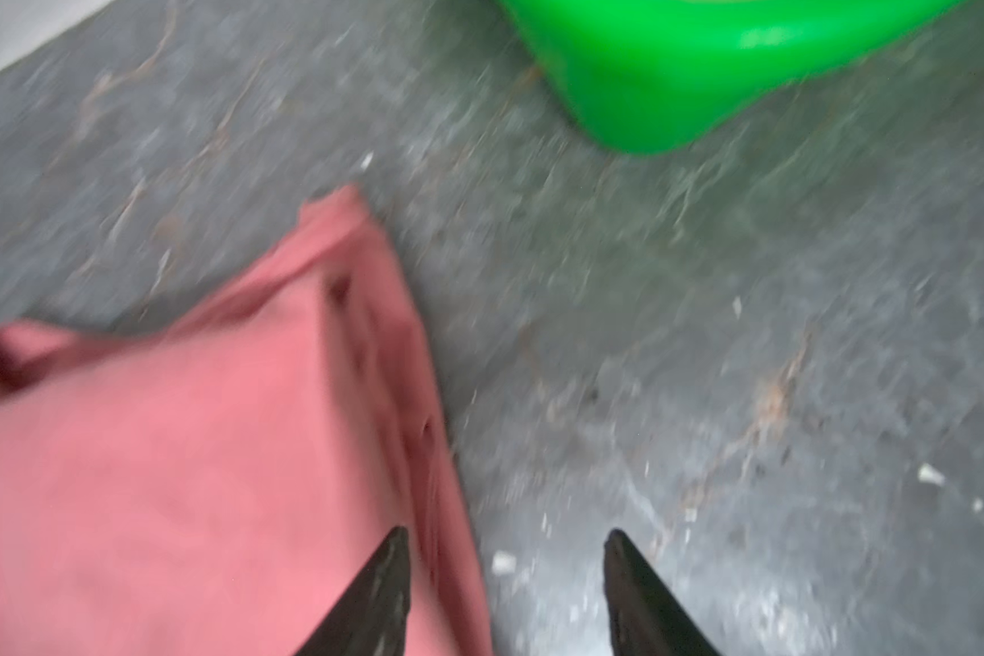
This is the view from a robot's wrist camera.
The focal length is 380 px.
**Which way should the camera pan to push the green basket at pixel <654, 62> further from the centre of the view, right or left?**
left

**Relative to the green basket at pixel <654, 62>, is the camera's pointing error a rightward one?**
no

